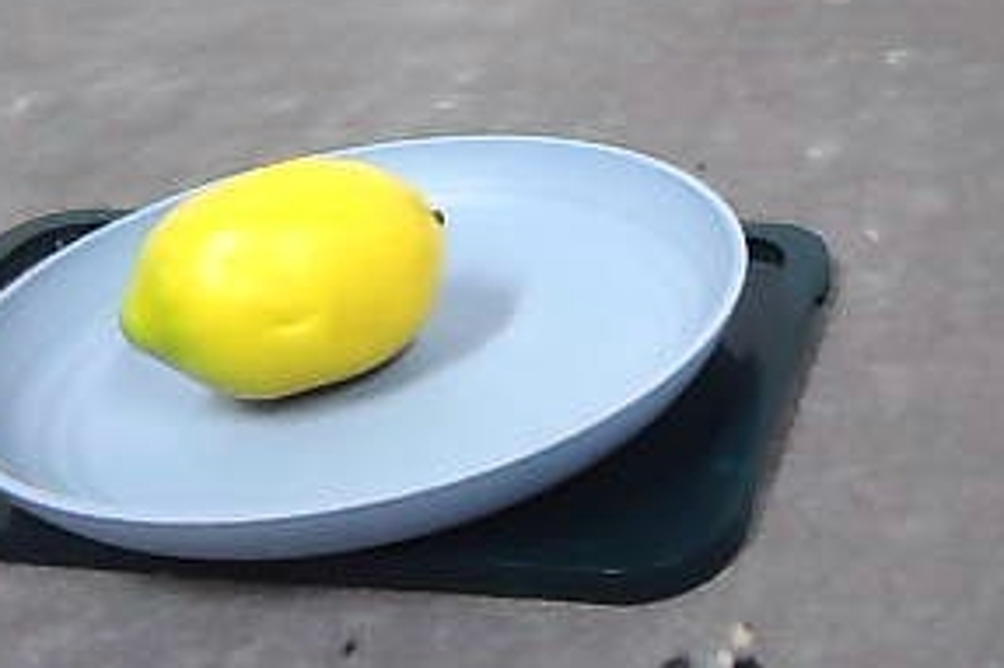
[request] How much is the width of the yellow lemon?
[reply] about 5.2cm
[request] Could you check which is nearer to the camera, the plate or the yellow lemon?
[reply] the yellow lemon
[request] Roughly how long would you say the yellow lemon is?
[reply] about 7.8cm
